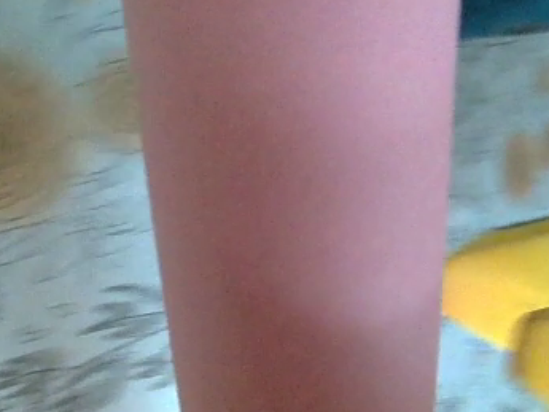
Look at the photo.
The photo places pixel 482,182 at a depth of 30.5 centimetres.
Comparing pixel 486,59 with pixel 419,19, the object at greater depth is pixel 486,59.
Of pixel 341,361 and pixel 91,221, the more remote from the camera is pixel 91,221.
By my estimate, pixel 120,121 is 18.0 centimetres from the camera.
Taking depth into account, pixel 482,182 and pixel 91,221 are 20.2 centimetres apart.
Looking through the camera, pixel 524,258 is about 18.2 centimetres away.
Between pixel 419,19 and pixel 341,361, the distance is 2.8 centimetres.
